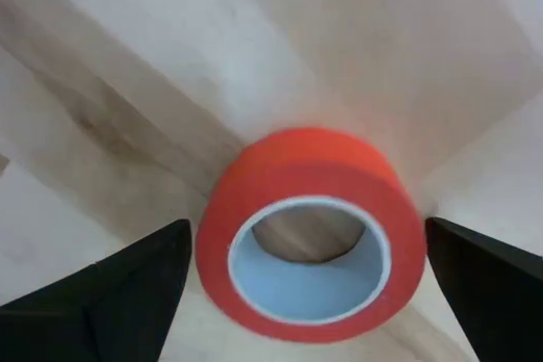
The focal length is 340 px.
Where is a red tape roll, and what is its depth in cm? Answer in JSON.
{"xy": [307, 235], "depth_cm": 11.9}
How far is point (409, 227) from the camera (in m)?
0.091
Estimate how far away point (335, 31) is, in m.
0.092
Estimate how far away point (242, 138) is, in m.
0.105
